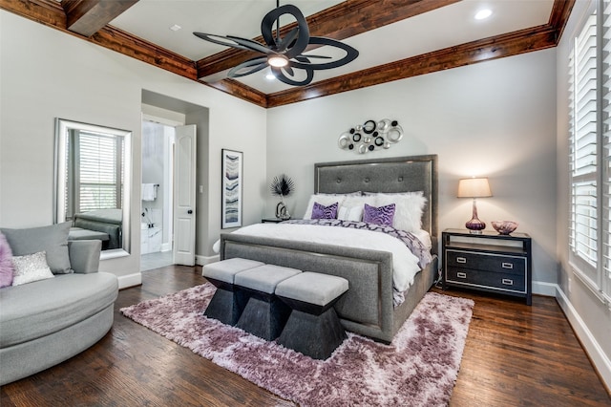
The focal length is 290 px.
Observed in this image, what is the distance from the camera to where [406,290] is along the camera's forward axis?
244cm

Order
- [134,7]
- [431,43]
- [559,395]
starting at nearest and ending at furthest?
[559,395] < [134,7] < [431,43]

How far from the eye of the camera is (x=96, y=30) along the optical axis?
309 cm

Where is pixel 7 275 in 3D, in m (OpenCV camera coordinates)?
(-2.27, 0.55, 2.19)

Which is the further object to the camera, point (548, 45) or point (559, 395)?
point (548, 45)

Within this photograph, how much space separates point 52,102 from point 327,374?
12.3 feet

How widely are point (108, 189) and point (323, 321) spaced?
3.11 m

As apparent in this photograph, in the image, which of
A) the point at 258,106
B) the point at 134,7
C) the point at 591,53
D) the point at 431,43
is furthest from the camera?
the point at 258,106

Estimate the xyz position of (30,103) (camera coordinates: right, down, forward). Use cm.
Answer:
(-276, -100, 288)

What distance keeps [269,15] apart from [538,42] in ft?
10.6

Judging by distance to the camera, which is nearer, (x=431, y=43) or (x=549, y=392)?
(x=549, y=392)

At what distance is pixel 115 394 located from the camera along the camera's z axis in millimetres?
1695

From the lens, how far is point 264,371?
6.22 feet

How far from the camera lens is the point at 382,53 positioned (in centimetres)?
400

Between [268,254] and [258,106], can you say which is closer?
[268,254]

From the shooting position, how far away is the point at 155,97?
418cm

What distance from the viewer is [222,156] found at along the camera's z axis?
493 cm

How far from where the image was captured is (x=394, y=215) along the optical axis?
3.68 m

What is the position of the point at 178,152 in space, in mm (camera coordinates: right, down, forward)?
(-2210, -886, 4988)

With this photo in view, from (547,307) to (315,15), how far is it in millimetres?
3941

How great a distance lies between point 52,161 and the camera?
10.00ft

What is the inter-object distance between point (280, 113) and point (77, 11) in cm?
327

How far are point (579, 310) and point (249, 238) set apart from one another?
3.03 metres
